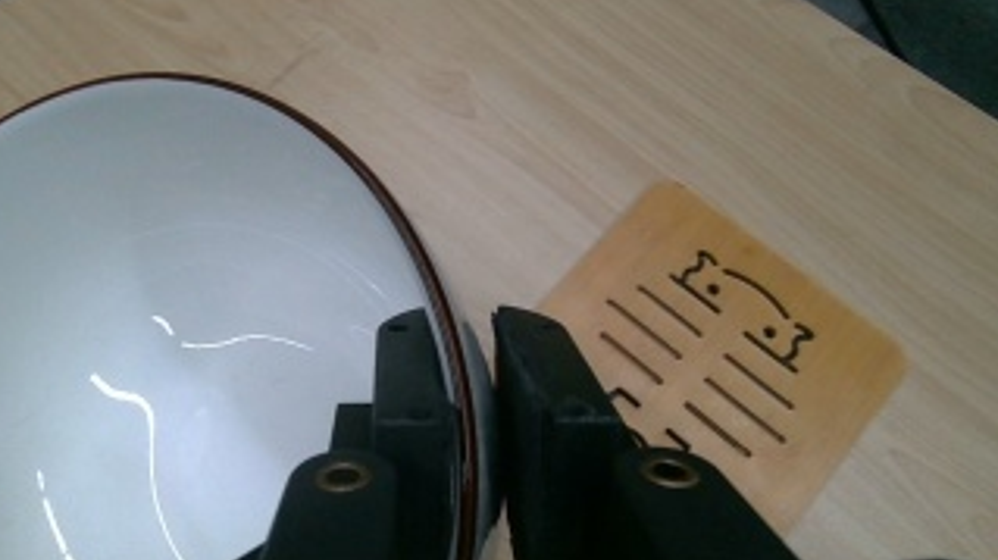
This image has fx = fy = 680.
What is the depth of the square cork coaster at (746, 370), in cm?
29.9
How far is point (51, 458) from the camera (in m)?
0.17
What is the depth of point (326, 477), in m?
0.07
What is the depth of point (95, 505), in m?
0.17
